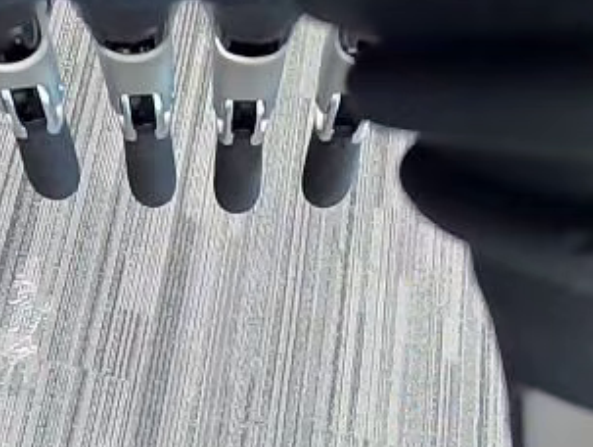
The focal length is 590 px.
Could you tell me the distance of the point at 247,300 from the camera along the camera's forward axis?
745mm

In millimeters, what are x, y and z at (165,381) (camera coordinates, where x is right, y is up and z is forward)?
(-147, -178, 644)

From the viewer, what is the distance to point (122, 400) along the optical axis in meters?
0.60

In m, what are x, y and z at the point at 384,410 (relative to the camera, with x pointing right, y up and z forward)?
(0.128, -0.271, 0.855)

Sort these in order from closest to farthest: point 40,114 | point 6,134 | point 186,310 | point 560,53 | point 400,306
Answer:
point 560,53, point 40,114, point 6,134, point 186,310, point 400,306

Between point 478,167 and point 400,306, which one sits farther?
point 400,306

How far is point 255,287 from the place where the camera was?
760 mm

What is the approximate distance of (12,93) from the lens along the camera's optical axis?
12.7 centimetres

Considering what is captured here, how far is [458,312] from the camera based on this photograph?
1.02 m

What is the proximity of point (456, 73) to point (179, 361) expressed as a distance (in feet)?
2.14

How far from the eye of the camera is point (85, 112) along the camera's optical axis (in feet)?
2.19

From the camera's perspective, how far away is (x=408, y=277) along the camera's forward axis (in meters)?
0.96

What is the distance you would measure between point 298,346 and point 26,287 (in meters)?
0.36

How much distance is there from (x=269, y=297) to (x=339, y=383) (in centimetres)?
16.3

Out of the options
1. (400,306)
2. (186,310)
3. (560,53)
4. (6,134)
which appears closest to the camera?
(560,53)

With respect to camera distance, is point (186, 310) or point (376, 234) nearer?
point (186, 310)

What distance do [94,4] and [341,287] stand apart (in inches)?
31.62

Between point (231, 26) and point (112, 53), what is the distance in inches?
1.17

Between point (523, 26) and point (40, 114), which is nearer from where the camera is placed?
point (523, 26)

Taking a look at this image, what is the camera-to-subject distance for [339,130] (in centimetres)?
12.5

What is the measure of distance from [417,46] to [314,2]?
0.01 meters

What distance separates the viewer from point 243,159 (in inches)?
6.32

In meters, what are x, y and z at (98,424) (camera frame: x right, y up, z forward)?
(-0.205, -0.209, 0.582)
